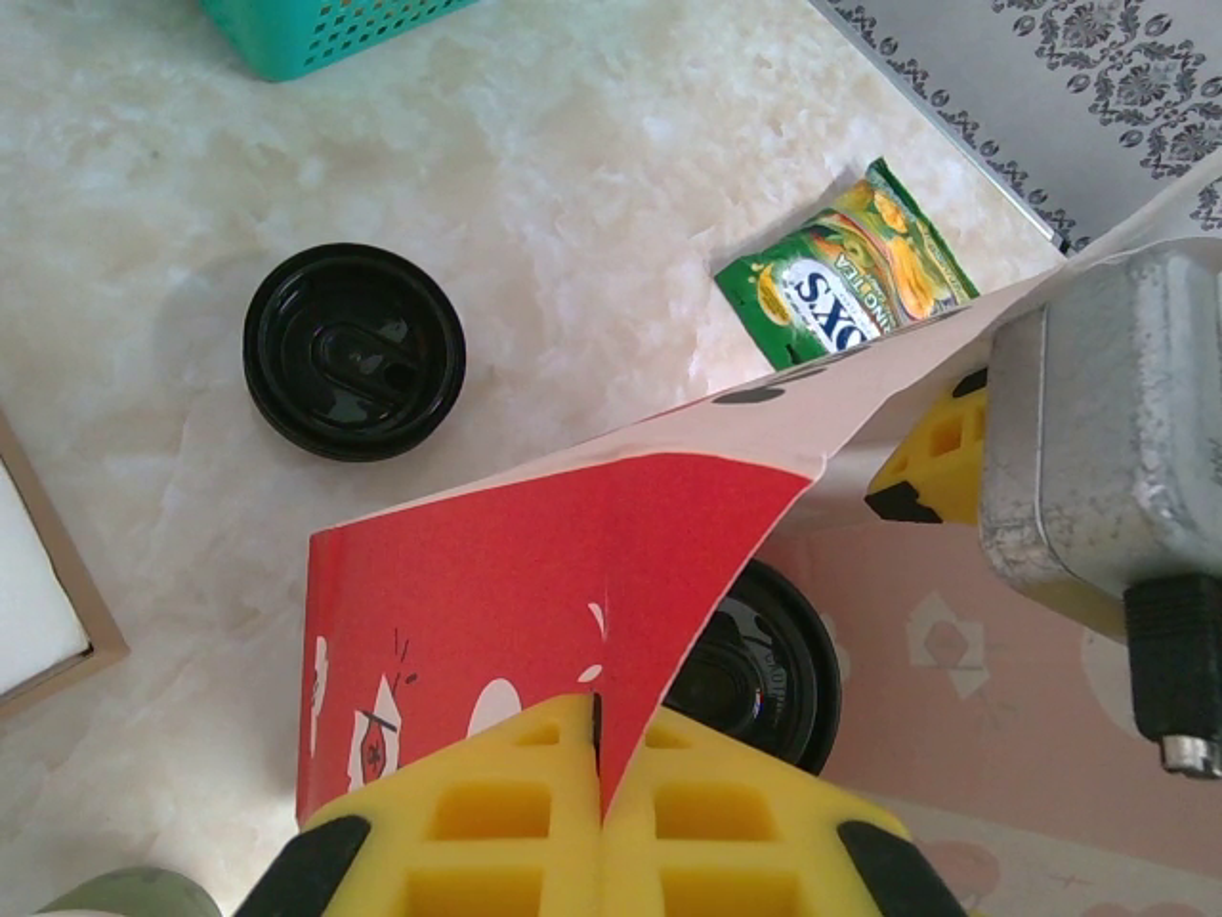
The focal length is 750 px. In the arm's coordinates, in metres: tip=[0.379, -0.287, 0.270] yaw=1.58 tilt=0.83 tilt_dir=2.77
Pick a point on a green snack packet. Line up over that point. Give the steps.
Green snack packet: pixel (867, 268)
Spot straight below the gripper: (375, 707)
Gap right in the image ≈ 0.252 m
Gap up in the image ≈ 0.247 m
Image right, in the arm's axes = (cos(yaw), sin(yaw)) = (cos(1.58), sin(1.58)) = (-0.009, 1.000)
Image up, in the arm's axes = (-sin(yaw), cos(yaw)) = (-1.000, -0.009)
Move = gap right * image right + gap up * image up = 0.252 * (-0.009, 1.000) + 0.247 * (-1.000, -0.009) = (-0.249, 0.250) m
Goal = tip + move = (0.379, -0.287) + (-0.249, 0.250) = (0.130, -0.037) m
Distance to move = sqrt((-0.249)^2 + 0.250^2) = 0.353 m
Lined up before the move (within 0.02 m)? 0.353 >= 0.02, so no
